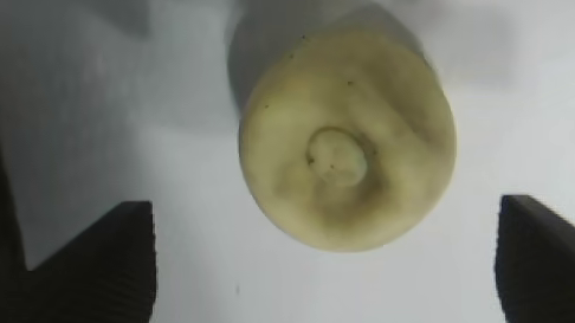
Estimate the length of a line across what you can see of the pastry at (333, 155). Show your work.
True span ≈ 6.1 cm
Edges: (270, 219), (427, 61)
Apparent span = √((427 - 270)² + (219 - 61)²) = 223 px
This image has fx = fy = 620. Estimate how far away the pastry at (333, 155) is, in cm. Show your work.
Depth = focal length × true span / apparent span = 620 × 6.1 / 223 = 17.0 cm
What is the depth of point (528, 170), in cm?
18.4
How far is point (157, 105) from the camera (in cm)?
19.0
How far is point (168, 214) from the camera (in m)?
0.205
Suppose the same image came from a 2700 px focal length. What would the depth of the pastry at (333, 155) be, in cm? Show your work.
Depth = focal length × true span / apparent span = 2700 × 6.1 / 223 = 73.9 cm
